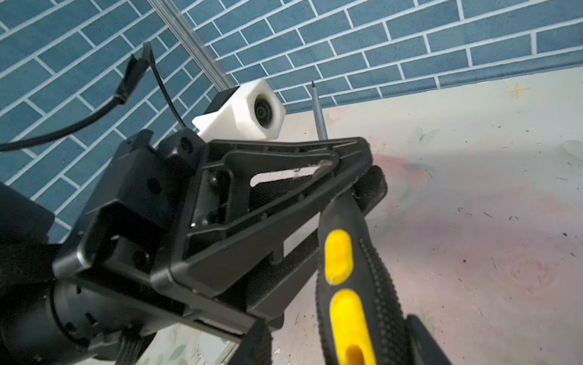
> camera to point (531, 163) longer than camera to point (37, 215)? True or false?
True
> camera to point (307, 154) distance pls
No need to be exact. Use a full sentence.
Along the camera's viewing axis, point (307, 154) is 13 centimeters out.
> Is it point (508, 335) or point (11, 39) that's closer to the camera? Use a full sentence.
Depth-wise, of point (508, 335) and point (11, 39), the nearer is point (508, 335).
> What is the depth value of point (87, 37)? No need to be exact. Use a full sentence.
The picture puts point (87, 37) at a depth of 64 centimeters.
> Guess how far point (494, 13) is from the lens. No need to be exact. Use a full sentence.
The depth of point (494, 13) is 39 centimeters.
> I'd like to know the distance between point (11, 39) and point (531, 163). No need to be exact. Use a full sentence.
The direct distance between point (11, 39) and point (531, 163) works out to 84 centimeters.
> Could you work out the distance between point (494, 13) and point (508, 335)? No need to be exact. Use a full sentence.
From point (494, 13) to point (508, 335) it is 41 centimeters.
